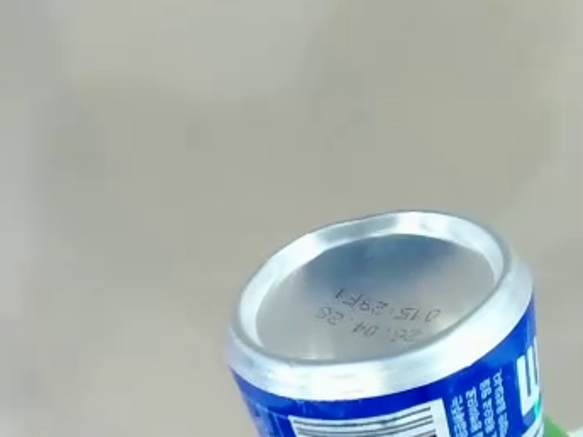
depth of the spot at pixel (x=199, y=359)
356 millimetres
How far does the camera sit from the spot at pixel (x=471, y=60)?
282 millimetres
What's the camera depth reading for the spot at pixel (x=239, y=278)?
333 millimetres
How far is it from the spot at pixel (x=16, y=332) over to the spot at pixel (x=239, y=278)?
149 millimetres
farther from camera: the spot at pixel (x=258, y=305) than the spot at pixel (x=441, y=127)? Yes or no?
no
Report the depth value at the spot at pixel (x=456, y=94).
289 millimetres
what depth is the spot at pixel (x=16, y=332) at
352 millimetres
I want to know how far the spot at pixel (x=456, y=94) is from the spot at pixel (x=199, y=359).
209 millimetres
